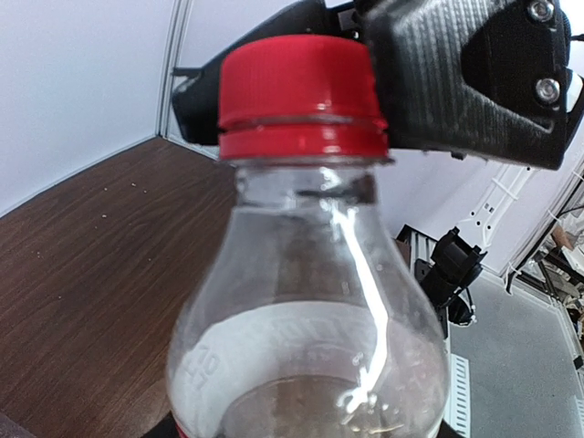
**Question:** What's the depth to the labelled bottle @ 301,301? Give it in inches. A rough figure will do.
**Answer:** ~2 inches

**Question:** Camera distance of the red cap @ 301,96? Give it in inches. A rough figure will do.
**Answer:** ~2 inches

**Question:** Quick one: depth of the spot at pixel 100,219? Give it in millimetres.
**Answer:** ~448 millimetres

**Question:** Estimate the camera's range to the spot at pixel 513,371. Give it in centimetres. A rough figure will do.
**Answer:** ~43 centimetres

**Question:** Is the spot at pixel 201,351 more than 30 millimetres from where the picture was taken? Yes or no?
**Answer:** Yes

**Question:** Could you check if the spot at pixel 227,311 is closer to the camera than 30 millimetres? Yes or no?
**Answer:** No

